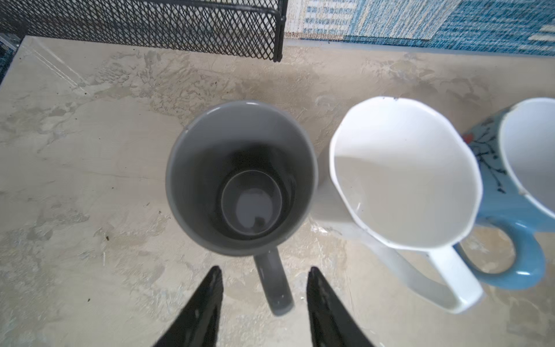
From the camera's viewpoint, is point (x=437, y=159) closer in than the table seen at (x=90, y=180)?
yes
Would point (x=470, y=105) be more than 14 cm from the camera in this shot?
yes
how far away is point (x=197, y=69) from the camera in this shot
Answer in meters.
Its depth is about 0.253 m.
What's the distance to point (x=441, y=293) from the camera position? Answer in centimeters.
About 10.6 cm.
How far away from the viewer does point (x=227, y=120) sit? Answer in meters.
The depth is 0.117 m.
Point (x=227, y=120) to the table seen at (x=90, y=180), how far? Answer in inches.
Roughly 7.6 in in a straight line.
